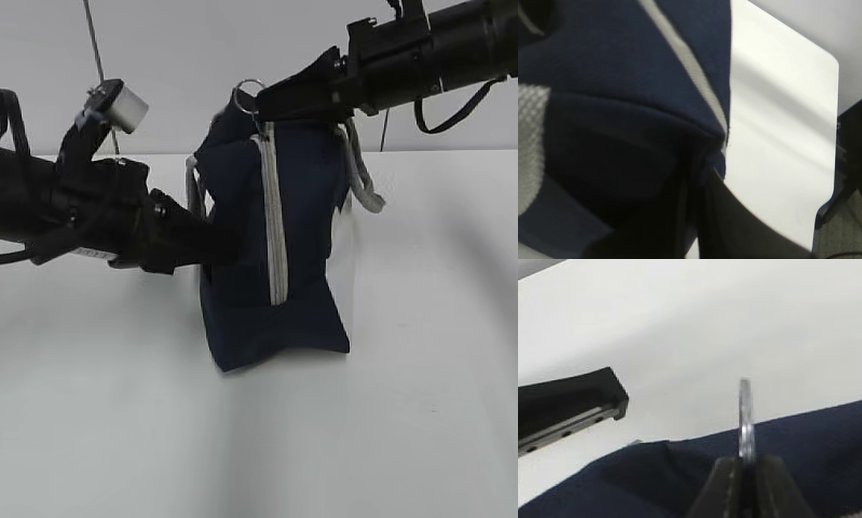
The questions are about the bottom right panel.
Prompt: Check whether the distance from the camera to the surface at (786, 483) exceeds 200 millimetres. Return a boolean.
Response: false

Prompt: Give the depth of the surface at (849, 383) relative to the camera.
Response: Maybe 44.2 centimetres.

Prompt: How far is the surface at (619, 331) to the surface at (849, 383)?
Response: About 28.0 centimetres, straight-line.

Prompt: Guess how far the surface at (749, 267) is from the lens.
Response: Approximately 62.0 centimetres.

